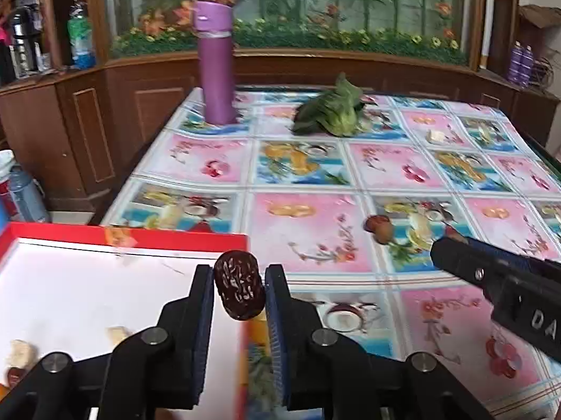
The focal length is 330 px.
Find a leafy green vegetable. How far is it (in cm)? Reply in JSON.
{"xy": [333, 112], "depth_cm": 49.8}
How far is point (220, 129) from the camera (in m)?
0.564
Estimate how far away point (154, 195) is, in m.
0.388
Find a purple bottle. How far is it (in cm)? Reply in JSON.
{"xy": [216, 67], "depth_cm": 52.6}
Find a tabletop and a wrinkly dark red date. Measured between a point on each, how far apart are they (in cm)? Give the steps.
Tabletop: pixel (352, 168), depth: about 44.1 cm
Wrinkly dark red date: pixel (239, 285), depth: about 11.8 cm
Offset across the image: about 17.7 cm
Depth offset = 44.1 - 11.8 = 32.3 cm
Straight-line distance = sqrt(offset across the image^2 + depth offset^2) = sqrt(17.7^2 + 32.3^2) = 36.8 cm
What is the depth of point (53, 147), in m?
1.385
